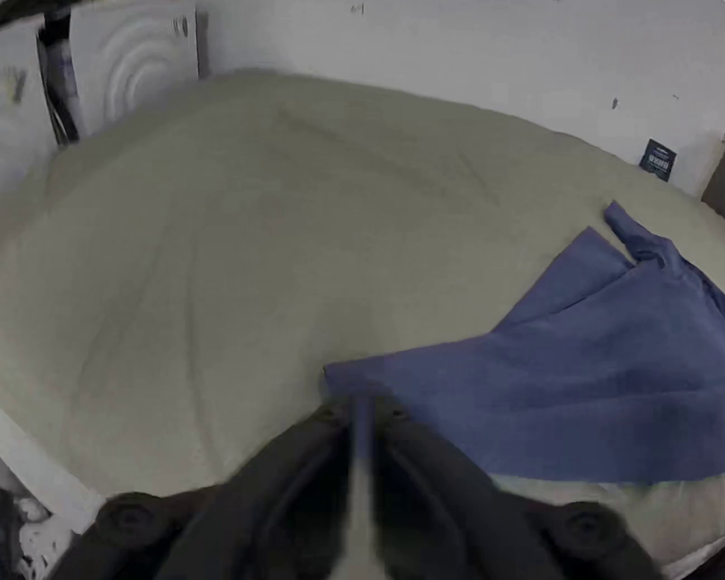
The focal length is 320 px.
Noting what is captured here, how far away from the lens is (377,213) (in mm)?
345

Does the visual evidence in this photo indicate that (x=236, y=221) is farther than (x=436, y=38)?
No

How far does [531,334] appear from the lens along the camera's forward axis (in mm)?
248

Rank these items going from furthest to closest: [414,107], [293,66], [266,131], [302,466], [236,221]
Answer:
1. [293,66]
2. [414,107]
3. [266,131]
4. [236,221]
5. [302,466]

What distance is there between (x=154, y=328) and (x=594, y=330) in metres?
0.392

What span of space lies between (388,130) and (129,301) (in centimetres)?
50.4

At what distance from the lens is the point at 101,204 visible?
318 mm

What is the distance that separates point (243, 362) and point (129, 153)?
47.1 cm

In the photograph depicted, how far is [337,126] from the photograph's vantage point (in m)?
0.520

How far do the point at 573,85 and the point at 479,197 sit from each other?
0.893 meters

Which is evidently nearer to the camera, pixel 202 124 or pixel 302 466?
pixel 302 466

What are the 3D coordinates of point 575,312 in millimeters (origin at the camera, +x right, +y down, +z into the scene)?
(210, 26, 268)

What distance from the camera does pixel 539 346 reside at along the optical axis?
239 millimetres

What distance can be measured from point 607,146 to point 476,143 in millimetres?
805

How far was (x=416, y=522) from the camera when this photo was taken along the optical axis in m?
0.068

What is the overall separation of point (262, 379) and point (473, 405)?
5.65 inches

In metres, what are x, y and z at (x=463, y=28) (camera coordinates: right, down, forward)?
(0.327, -0.839, 0.753)

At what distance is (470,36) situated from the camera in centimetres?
76.6

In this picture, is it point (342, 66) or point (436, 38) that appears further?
point (342, 66)

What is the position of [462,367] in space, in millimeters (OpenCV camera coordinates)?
(73, 58, 222)

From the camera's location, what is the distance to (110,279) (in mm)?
243

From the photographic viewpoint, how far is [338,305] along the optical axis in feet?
0.834

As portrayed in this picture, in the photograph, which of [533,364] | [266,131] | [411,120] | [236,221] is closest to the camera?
[533,364]
